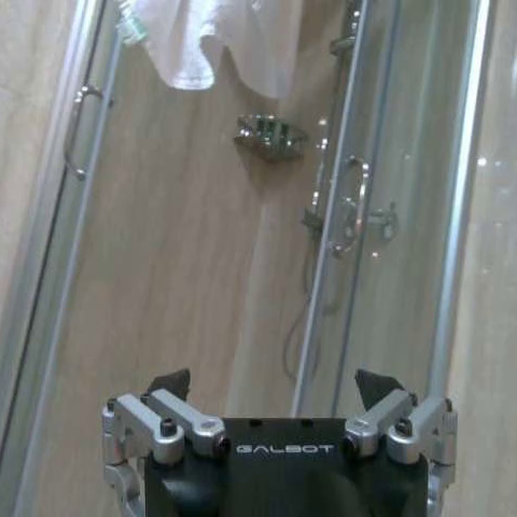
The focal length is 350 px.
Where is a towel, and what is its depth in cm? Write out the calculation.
Position in the image: (189, 31)
Endpoints: (147, 49), (296, 49)
Span in pixels = 296 - 147 = 149 px
True span: about 25.7 cm
Distance = focal length * true span / span in pixels = 350 * 25.7 / 149 = 60.4 cm
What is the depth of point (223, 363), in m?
1.494
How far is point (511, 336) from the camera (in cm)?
78.3
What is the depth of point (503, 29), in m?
0.955
